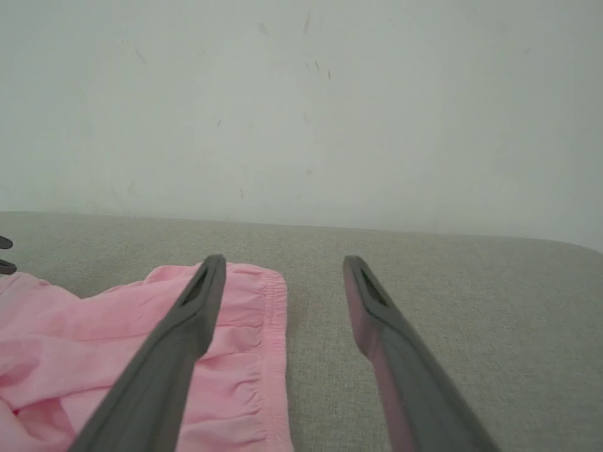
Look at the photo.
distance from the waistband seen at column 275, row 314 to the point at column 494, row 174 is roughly 43.6 cm
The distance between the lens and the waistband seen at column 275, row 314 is 24.2 cm.
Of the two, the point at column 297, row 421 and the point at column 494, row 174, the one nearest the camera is the point at column 297, row 421.
